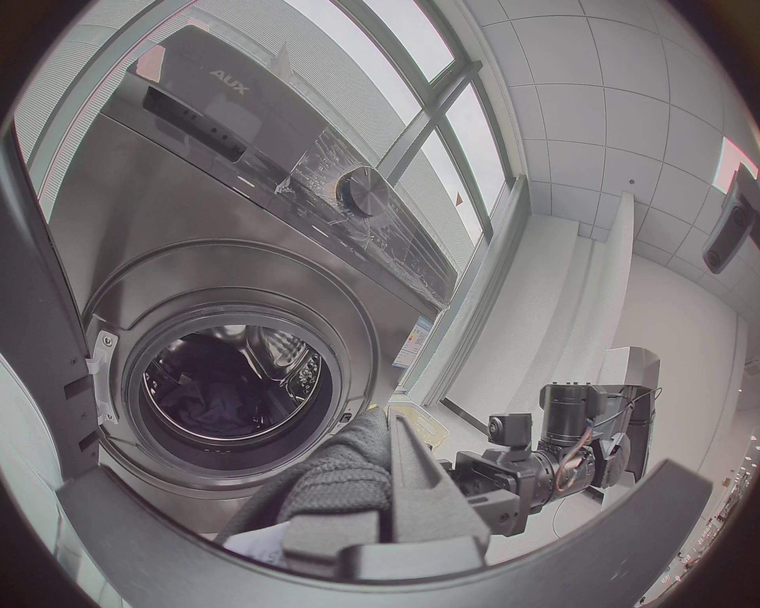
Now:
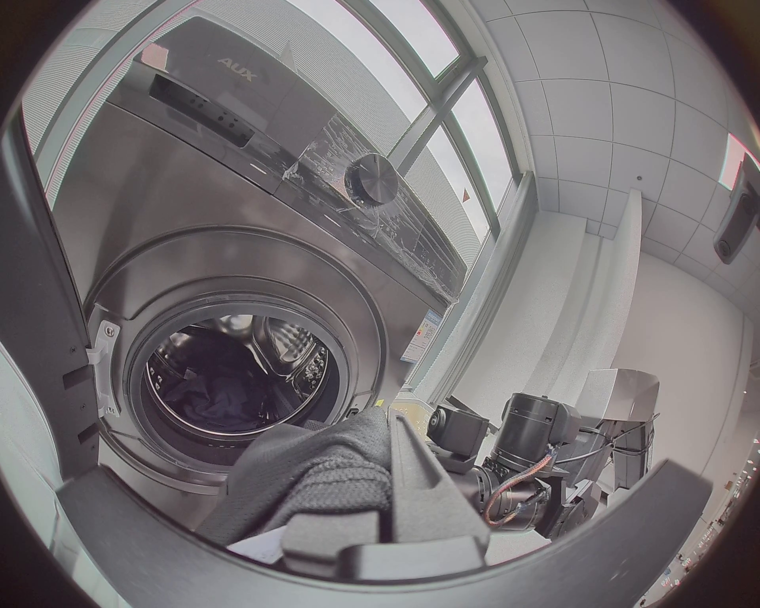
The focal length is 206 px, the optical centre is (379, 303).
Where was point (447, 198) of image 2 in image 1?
[440, 201]
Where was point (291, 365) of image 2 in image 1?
[285, 369]
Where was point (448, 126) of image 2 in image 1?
[442, 130]
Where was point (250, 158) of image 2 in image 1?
[239, 172]
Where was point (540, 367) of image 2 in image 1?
[533, 368]
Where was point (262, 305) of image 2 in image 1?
[256, 315]
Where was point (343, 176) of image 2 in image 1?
[334, 189]
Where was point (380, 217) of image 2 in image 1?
[371, 229]
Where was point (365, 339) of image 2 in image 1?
[357, 345]
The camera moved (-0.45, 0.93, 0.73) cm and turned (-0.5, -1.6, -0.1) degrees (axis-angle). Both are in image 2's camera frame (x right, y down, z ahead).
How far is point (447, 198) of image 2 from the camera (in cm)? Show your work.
Match in image 1: (440, 201)
Lens distortion: too large to triangulate
Depth by eye: about 138.9 cm
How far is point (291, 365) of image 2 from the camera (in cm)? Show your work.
Match in image 1: (285, 369)
Lens distortion: too large to triangulate
Depth by eye: about 58.7 cm
